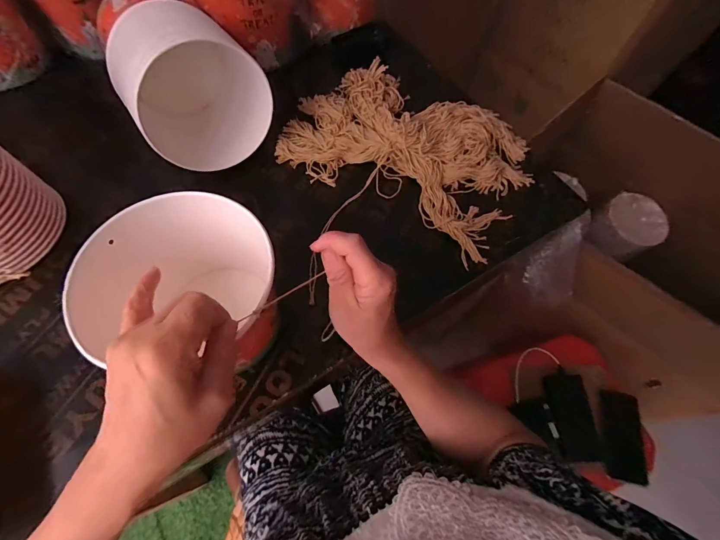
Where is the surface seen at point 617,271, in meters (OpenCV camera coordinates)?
(0.452, 0.003, 0.594)

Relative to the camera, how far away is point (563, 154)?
1.111m

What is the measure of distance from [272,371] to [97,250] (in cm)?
20.2

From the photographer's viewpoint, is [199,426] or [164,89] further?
[164,89]

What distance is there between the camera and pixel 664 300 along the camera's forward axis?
1.896ft

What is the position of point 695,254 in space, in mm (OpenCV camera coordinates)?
(820, -39, 827)

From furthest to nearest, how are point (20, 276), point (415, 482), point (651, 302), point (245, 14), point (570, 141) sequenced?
point (570, 141)
point (651, 302)
point (245, 14)
point (20, 276)
point (415, 482)

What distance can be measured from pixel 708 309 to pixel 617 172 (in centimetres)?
46.1

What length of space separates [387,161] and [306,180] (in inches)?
4.93

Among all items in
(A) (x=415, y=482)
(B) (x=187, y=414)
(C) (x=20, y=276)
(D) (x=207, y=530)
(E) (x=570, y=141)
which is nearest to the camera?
(B) (x=187, y=414)

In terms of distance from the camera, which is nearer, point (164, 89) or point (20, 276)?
point (20, 276)

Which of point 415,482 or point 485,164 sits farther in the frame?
point 485,164

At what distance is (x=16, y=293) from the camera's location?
402mm

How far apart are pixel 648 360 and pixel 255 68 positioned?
3.062 ft

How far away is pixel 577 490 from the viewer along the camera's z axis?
0.256 meters

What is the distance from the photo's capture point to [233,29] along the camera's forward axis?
1.735ft

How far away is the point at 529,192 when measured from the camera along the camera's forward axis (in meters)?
0.497

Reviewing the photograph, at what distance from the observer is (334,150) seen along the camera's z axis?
1.658 ft

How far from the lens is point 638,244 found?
2.994 ft

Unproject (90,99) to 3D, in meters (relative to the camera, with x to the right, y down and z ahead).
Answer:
(-0.421, -0.267, 0.528)

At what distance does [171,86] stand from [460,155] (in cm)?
41.8

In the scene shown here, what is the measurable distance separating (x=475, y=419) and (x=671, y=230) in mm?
890

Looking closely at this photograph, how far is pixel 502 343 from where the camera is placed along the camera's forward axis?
3.038 feet
